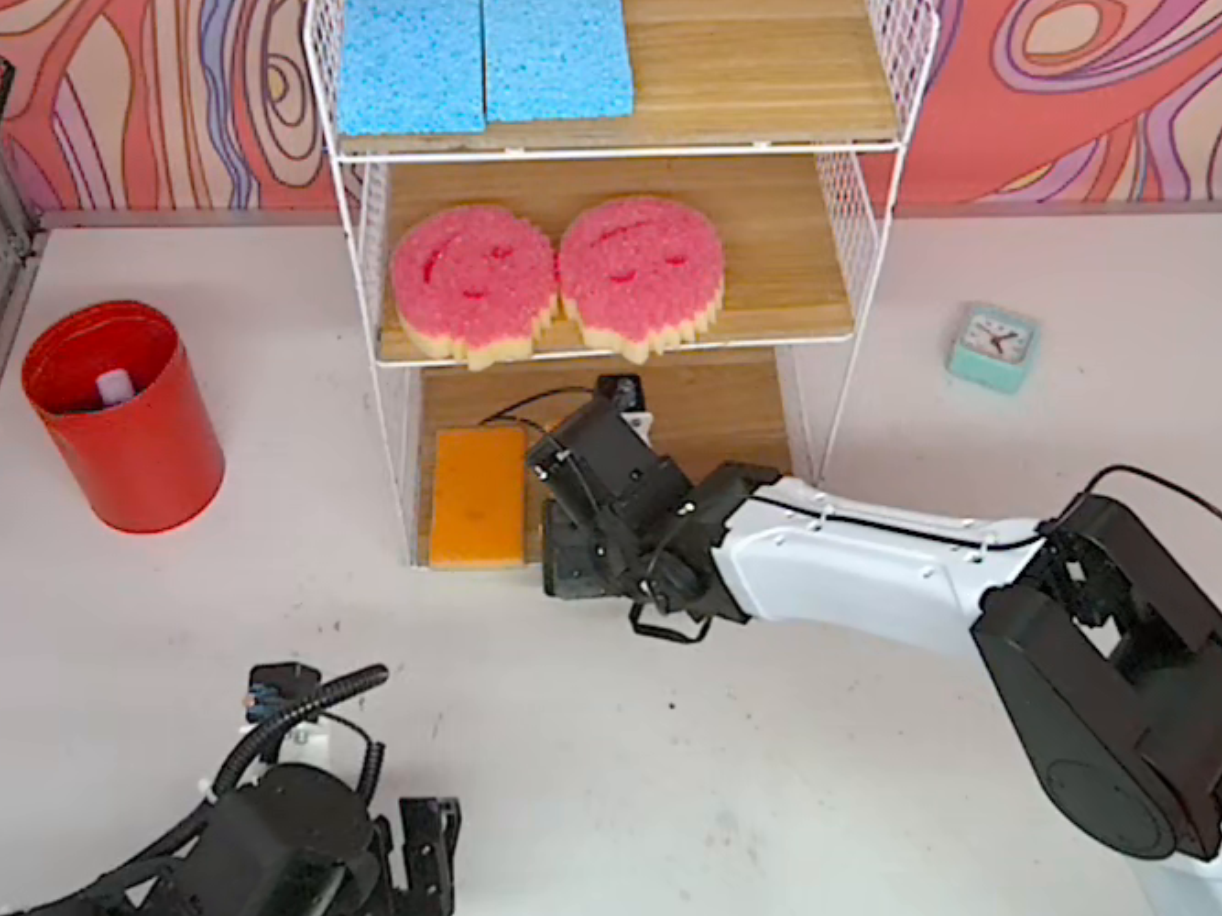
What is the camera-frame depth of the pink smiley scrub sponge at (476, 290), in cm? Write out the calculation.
Edge pixels: (394, 290), (557, 290)
Actual size ~ 9.7 cm
Apparent size = 557 - 394 = 163 px
Focal length ~ 1340 px
Depth = focal length * actual size / apparent size = 1340 * 9.7 / 163 = 79.7 cm
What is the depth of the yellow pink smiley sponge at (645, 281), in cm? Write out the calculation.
Edge pixels: (559, 281), (731, 281)
Actual size ~ 10.3 cm
Apparent size = 731 - 559 = 172 px
Depth = focal length * actual size / apparent size = 1340 * 10.3 / 172 = 80.2 cm
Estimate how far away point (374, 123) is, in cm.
68.7
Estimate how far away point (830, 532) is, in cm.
65.9
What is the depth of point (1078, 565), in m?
0.596
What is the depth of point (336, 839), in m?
0.587
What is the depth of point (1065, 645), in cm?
54.4
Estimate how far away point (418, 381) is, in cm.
109.6
